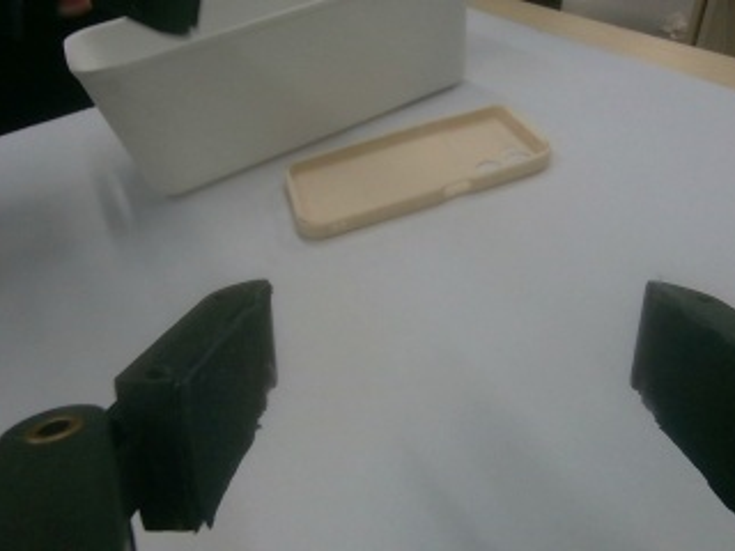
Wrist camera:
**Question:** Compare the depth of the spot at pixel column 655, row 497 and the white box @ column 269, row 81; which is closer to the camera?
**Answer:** the spot at pixel column 655, row 497

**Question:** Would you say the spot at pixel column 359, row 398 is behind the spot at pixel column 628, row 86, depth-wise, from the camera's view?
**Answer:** no

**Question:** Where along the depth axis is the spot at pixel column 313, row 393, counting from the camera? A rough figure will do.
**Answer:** 23 cm

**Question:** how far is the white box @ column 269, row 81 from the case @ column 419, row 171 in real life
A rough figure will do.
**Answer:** 12 cm

